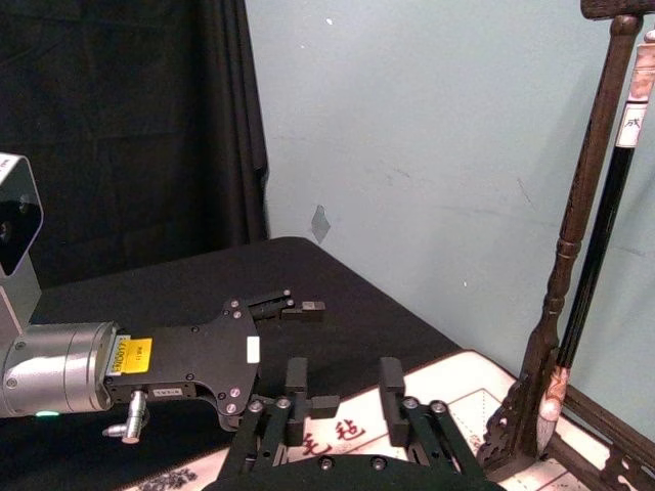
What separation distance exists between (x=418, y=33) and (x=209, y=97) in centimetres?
50.0

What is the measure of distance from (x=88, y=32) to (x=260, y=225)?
0.472 metres

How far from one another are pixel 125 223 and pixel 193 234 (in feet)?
0.464

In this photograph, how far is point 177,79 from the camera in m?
0.779

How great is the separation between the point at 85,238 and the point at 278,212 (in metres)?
0.377

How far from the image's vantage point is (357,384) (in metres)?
0.424

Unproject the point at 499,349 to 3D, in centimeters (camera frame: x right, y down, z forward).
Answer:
(19.1, 11.3, 43.7)

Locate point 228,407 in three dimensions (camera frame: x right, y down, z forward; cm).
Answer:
(-5.9, 10.0, 24.7)

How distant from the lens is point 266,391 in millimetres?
418

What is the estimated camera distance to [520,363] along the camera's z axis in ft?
1.373

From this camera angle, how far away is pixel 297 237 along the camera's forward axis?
31.08 inches

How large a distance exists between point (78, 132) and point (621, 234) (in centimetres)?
79.6

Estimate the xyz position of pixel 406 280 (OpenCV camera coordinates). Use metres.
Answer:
(0.112, 0.048, 0.553)

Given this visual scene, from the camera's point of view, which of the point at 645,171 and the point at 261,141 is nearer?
the point at 645,171

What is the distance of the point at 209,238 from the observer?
906 millimetres

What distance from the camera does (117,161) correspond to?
0.752 m

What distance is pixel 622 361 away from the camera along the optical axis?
33.0cm

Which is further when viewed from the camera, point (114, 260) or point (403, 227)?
point (114, 260)

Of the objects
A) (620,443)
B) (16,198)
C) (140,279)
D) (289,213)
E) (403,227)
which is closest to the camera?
(16,198)

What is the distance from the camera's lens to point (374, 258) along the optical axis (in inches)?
23.95

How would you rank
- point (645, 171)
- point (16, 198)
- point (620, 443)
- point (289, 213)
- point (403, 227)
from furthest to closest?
1. point (289, 213)
2. point (403, 227)
3. point (645, 171)
4. point (620, 443)
5. point (16, 198)

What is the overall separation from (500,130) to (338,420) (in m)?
0.317

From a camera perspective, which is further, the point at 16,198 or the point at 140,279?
the point at 140,279
